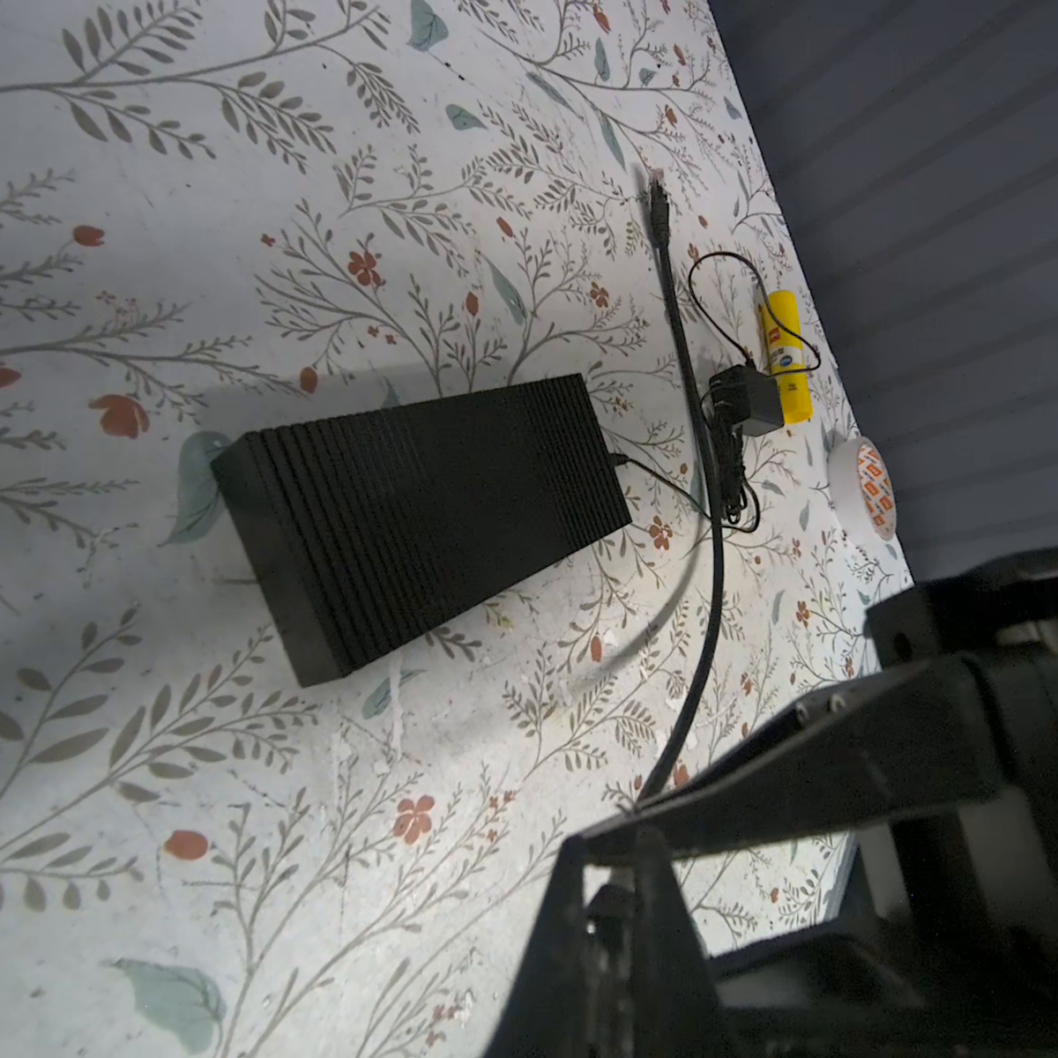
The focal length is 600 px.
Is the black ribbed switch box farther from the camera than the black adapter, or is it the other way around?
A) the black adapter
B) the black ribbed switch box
A
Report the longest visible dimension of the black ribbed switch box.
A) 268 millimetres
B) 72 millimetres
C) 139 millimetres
C
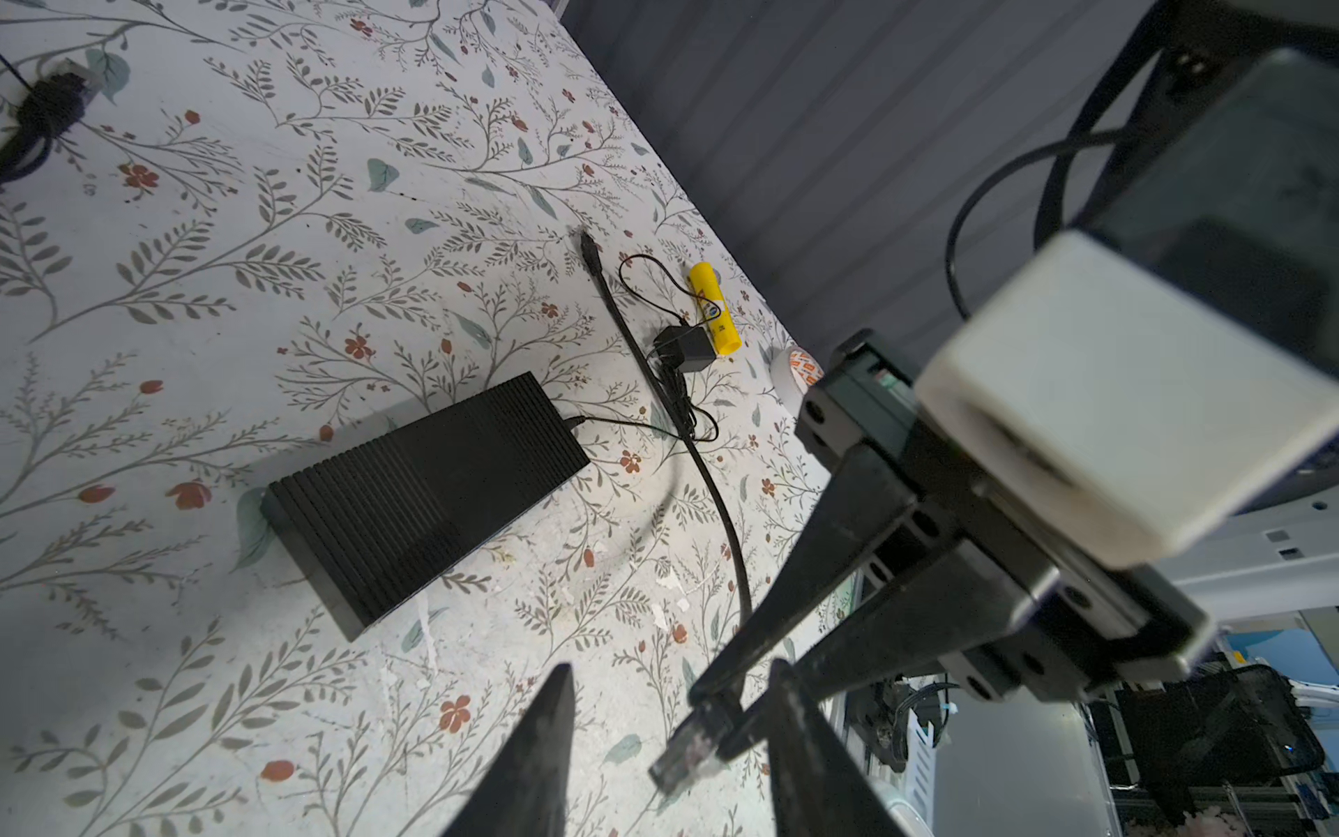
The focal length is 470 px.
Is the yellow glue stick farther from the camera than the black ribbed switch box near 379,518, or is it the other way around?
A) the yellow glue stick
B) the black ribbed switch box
A
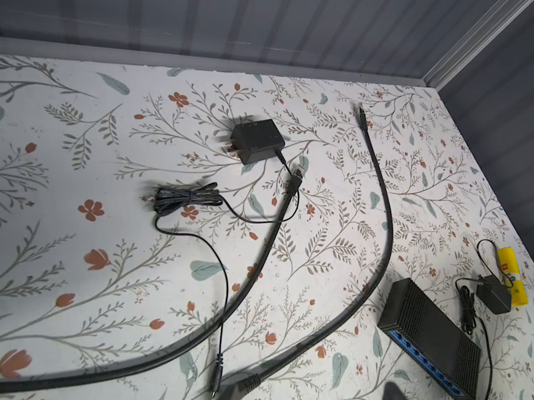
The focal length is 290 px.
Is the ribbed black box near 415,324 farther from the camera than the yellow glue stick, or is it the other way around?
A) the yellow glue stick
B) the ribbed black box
A
